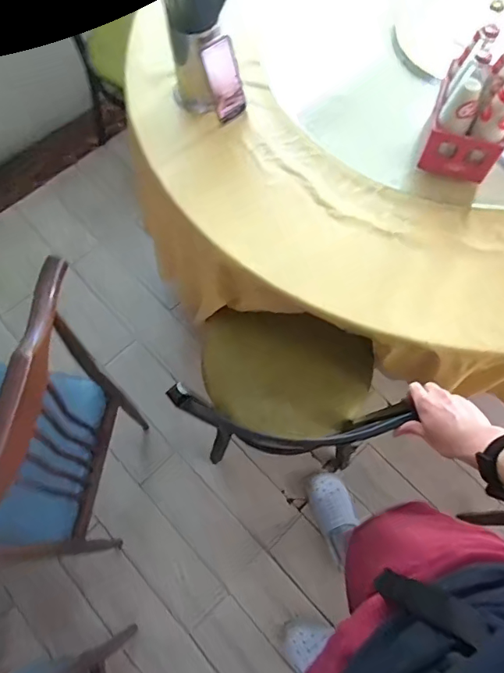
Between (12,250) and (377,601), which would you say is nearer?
(377,601)

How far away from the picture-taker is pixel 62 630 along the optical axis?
1323 mm

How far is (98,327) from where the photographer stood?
5.577ft

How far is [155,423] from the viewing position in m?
1.55

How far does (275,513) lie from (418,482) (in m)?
0.46

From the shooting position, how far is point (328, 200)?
3.140 ft

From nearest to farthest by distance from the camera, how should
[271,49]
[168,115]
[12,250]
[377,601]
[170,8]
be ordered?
[377,601]
[170,8]
[168,115]
[271,49]
[12,250]

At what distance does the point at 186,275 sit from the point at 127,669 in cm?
109.4

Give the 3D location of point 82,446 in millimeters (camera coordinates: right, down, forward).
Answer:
(-373, 243, 1034)

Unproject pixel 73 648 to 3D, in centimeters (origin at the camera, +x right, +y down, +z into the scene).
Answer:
(-49.6, 86.8, 130.9)

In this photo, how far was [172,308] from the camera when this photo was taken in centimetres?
169.5

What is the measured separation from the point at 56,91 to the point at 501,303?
2106 mm

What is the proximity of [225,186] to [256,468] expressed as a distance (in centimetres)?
89.9

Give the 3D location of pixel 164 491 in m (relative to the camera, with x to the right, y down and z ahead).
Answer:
(-0.273, 0.482, 1.464)

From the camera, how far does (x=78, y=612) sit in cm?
133.8

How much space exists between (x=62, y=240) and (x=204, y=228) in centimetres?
107.2

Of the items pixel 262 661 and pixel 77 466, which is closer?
pixel 77 466

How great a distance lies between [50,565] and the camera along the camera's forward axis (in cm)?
133.0

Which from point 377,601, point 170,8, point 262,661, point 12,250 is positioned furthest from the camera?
point 12,250

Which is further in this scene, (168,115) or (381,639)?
(168,115)

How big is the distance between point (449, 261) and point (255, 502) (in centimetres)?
93.8

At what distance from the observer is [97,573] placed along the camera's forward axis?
137.4cm

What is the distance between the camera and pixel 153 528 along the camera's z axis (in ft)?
4.70
